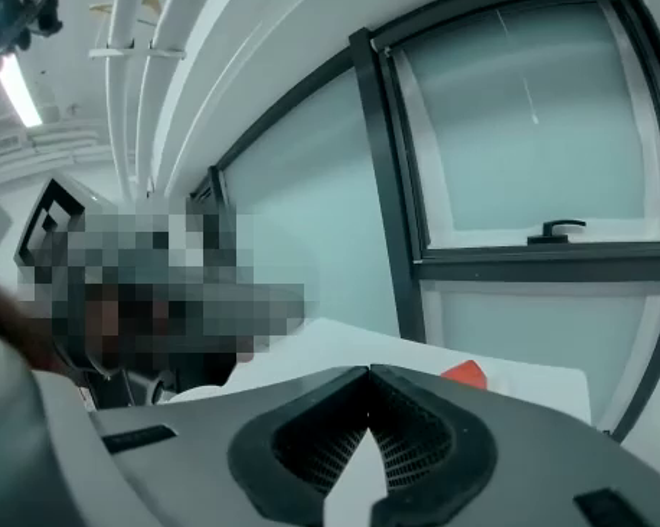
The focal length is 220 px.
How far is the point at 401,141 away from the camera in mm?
627

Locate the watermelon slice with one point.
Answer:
(469, 370)

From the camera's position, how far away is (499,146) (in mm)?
470

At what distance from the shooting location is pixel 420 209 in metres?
0.675

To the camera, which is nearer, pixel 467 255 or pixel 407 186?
pixel 467 255

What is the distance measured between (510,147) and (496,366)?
59.6cm

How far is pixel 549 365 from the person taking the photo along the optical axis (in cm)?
49.2

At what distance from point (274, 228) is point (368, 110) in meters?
0.949

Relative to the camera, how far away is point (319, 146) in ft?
3.115

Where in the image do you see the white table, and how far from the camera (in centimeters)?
(539, 383), 26.4 centimeters

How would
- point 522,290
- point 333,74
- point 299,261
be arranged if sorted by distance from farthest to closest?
point 299,261 → point 333,74 → point 522,290

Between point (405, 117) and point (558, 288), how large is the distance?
749 mm

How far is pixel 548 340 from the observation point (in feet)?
1.599

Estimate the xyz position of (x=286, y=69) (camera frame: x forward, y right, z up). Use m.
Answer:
(0.764, -0.222, 0.829)

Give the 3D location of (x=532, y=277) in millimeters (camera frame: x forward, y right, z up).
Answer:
(458, 570, -41)

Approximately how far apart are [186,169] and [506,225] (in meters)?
2.215

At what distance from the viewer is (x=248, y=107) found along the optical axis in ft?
3.351

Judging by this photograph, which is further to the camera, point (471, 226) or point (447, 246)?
point (447, 246)

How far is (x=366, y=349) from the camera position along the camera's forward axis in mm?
572
